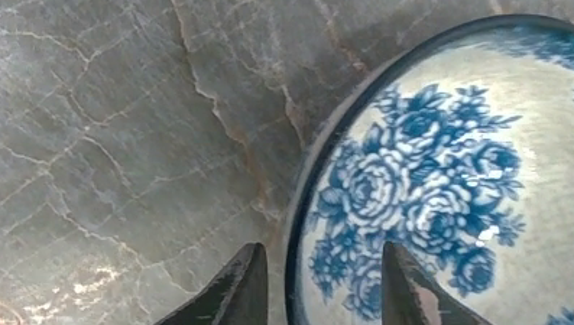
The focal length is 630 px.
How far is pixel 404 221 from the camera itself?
0.667ft

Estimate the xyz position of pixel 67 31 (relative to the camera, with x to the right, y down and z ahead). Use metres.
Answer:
(-0.056, -0.034, 0.166)

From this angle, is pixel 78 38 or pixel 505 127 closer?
pixel 78 38

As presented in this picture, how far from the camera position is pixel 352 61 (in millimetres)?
195

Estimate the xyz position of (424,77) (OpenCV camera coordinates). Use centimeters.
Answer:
(4.0, -2.5, 18.2)

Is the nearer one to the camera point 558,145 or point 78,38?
point 78,38

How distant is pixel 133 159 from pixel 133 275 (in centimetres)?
3.5

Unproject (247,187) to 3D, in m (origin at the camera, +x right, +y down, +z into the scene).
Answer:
(-0.012, 0.008, 0.193)

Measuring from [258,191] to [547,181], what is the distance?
0.310 ft

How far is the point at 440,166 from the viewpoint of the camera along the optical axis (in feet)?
0.662

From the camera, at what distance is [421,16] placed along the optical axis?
0.654 feet

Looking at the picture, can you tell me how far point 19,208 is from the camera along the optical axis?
6.76 inches

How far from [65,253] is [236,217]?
0.162ft

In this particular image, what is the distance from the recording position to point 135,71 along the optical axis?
0.174m

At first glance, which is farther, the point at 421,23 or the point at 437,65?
the point at 421,23

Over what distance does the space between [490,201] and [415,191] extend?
27 millimetres

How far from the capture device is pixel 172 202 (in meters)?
0.186

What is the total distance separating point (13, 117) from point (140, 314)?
0.068 m

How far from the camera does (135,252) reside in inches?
7.29

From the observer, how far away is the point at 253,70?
0.185m
